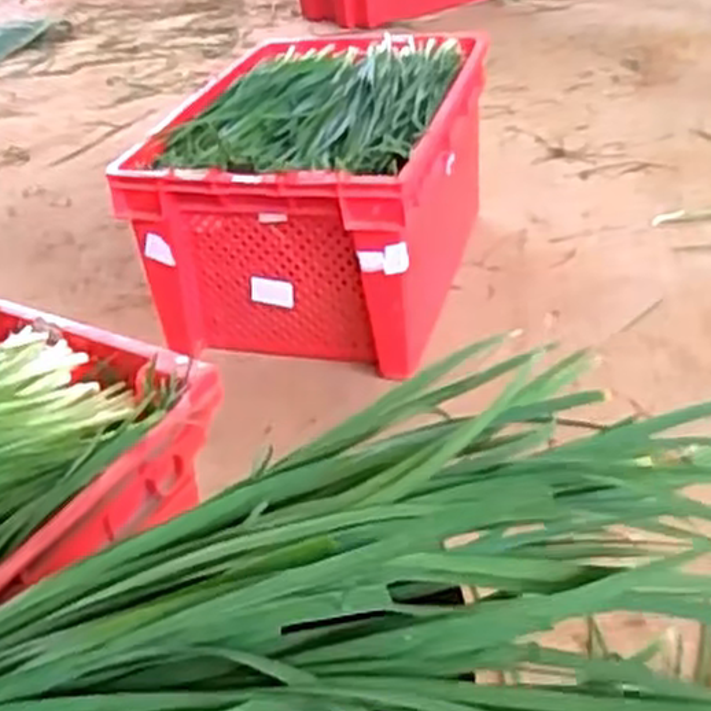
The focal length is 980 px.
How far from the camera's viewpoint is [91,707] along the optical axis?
371mm

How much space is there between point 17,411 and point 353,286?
1.948 ft

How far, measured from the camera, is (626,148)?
6.475 ft

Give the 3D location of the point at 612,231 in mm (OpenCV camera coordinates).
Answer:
(446, -221, 1707)

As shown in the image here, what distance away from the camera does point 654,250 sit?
1.633 meters

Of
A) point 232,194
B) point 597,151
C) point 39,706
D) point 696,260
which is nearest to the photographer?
point 39,706

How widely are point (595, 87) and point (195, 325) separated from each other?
4.419 ft

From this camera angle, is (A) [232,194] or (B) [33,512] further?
(A) [232,194]

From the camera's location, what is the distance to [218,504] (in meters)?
0.441

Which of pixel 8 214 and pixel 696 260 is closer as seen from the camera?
pixel 696 260

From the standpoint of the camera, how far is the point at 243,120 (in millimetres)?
1391

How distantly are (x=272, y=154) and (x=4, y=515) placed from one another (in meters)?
0.731

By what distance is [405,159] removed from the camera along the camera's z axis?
123.0 centimetres

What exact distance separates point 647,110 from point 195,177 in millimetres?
1269

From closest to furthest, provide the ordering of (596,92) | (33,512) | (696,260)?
(33,512) < (696,260) < (596,92)

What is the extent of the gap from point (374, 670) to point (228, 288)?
3.478 ft

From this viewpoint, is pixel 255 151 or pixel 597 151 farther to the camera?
pixel 597 151

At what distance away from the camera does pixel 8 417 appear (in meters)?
0.808

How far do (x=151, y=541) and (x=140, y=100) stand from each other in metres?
2.332

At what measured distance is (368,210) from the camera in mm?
1206

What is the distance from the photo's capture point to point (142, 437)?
77.3 centimetres

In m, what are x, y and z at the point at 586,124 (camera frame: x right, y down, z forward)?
(0.504, -0.508, 2.104)

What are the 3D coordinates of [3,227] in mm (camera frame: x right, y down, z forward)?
(-728, -267, 1974)
